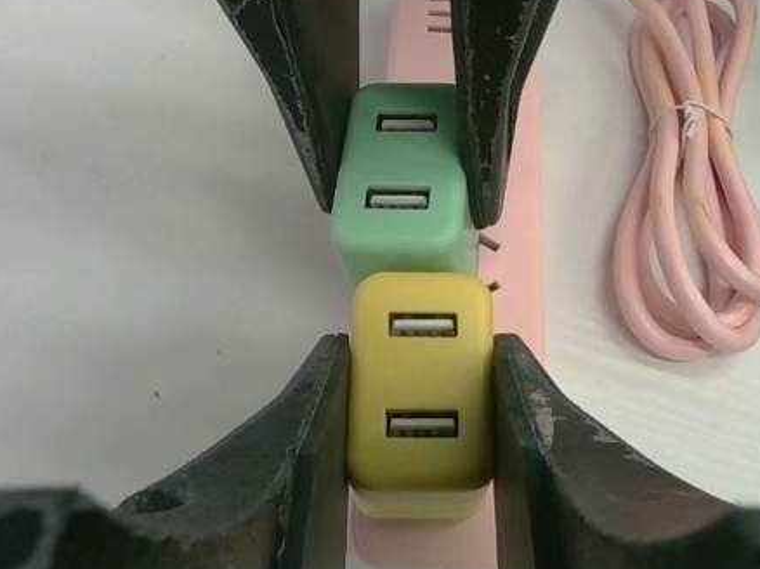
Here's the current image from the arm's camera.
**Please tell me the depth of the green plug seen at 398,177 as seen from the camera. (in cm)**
14.4 cm

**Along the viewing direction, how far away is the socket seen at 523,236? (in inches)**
8.0 in

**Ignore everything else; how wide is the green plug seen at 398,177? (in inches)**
1.0 in

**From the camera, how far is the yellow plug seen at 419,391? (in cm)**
12.9 cm

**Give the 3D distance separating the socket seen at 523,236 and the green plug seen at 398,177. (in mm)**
67 mm

